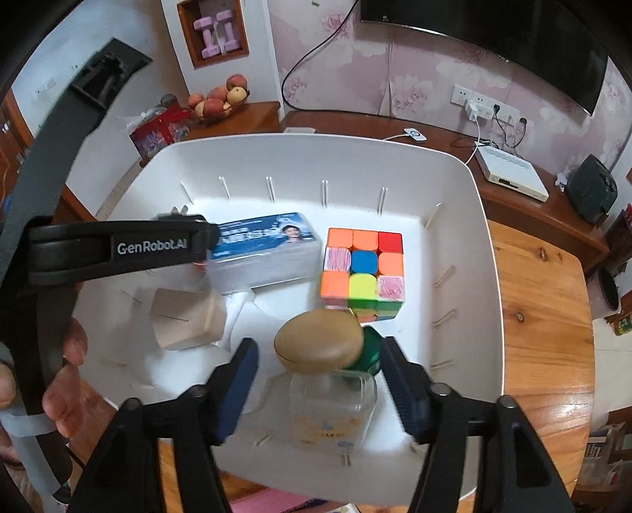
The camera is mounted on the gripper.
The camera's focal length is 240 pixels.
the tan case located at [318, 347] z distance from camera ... 4.3 inches.
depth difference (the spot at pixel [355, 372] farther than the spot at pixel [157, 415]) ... 2.8 inches.
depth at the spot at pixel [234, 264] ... 6.6 inches.
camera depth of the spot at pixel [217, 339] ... 6.5 inches.
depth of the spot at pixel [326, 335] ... 4.4 inches.
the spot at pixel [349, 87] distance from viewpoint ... 31.4 inches.
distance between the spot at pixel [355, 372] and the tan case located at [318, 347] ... 1.5 inches.
